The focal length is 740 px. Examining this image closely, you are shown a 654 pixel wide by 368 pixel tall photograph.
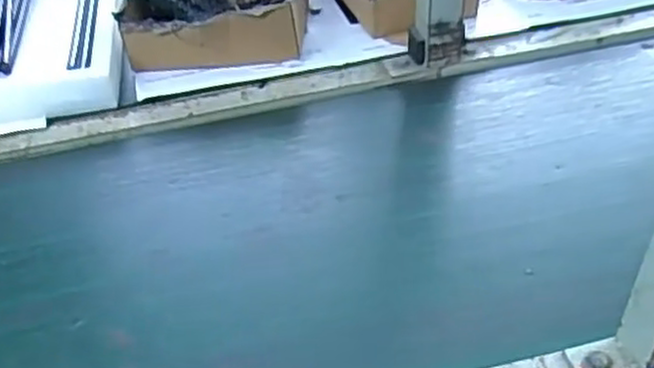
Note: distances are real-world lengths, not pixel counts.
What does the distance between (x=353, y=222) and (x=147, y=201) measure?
21.3cm

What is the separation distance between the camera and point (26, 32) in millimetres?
932

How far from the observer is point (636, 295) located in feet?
1.723

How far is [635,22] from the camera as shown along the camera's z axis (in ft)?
3.086

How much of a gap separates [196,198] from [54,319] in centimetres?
19.5

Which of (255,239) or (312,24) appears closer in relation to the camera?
(255,239)

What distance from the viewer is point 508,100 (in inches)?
33.01

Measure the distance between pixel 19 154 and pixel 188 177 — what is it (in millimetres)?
198

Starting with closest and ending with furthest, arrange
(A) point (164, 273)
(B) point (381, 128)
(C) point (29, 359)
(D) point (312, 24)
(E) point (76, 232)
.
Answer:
(C) point (29, 359) → (A) point (164, 273) → (E) point (76, 232) → (B) point (381, 128) → (D) point (312, 24)

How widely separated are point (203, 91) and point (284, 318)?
1.201 feet

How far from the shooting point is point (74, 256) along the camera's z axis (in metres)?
0.677

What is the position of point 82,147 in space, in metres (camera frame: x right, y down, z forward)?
(-0.271, -0.039, 0.812)

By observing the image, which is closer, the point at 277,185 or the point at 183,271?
the point at 183,271

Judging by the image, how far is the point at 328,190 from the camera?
733mm

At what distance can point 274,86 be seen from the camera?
0.872 m

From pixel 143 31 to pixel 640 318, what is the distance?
2.002 feet

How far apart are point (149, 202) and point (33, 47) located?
0.308 meters

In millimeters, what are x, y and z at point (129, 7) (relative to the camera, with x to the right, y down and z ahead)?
(-242, -212, 919)

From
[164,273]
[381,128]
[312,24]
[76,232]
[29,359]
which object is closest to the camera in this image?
[29,359]

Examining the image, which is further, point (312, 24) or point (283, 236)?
point (312, 24)

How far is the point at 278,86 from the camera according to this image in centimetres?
86.9

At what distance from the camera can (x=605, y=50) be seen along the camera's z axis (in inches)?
35.68

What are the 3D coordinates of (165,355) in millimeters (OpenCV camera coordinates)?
(-129, 137, 571)
